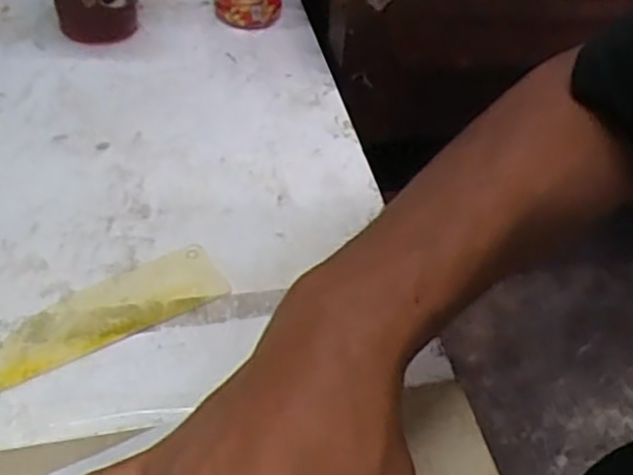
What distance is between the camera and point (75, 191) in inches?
17.09

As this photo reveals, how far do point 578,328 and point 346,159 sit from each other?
102.5 centimetres

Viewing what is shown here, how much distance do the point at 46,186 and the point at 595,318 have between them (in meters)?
1.184

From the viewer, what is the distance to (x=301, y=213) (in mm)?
430

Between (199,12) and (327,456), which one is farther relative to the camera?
(199,12)

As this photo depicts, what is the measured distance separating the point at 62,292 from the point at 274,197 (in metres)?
0.135

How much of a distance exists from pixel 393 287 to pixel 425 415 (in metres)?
0.101

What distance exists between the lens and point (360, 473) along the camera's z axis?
22.8cm

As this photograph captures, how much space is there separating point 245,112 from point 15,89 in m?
0.166

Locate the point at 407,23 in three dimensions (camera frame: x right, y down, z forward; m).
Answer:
(0.064, -0.152, 0.502)

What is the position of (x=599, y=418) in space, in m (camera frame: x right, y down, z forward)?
(0.477, 0.305, 1.178)

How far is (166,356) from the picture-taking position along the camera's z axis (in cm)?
35.1

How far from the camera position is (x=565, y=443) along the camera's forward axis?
113.8 cm

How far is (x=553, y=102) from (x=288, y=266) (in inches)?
6.47

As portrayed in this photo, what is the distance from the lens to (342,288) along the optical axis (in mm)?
252

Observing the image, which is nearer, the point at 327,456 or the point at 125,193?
the point at 327,456

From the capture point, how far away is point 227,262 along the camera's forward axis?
1.309 ft

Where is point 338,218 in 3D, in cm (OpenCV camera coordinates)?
(1.3, -1.1, 42.4)

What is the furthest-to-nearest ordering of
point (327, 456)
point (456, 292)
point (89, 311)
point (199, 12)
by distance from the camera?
point (199, 12) > point (89, 311) > point (456, 292) > point (327, 456)

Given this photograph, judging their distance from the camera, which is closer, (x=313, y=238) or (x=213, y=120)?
(x=313, y=238)

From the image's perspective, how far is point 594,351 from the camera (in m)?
1.282

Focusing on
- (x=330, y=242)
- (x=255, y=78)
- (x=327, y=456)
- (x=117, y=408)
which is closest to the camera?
(x=327, y=456)

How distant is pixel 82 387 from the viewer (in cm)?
33.3
